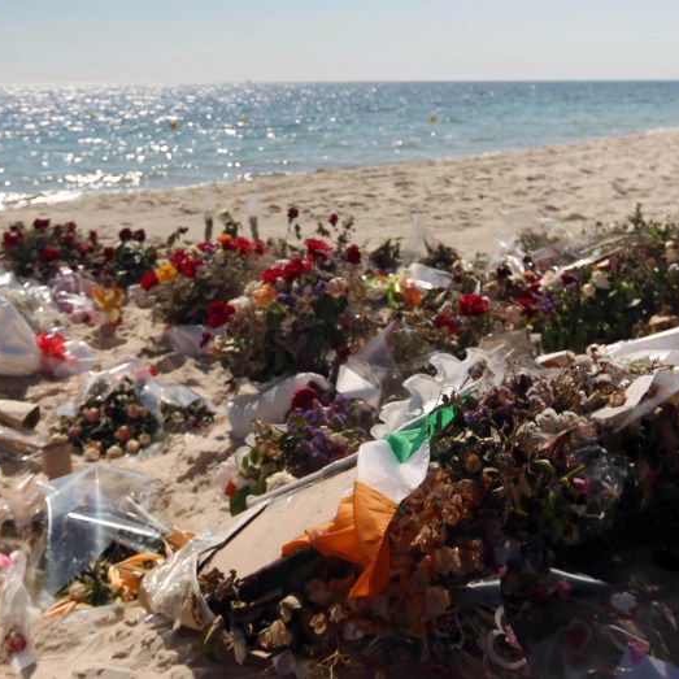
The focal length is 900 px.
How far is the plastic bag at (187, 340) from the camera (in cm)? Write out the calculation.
Endpoints: (163, 335), (217, 335)
True span ≈ 31.2 cm
Apparent span = 217 − 163 = 54 px
Depth = focal length × true span / apparent span = 900 × 31.2 / 54 = 520.0 cm
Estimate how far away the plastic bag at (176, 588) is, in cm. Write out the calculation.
Endpoints: (197, 536), (197, 630)
True span ≈ 27.5 cm
Apparent span = 630 − 536 = 94 px
Depth = focal length × true span / apparent span = 900 × 27.5 / 94 = 263.3 cm
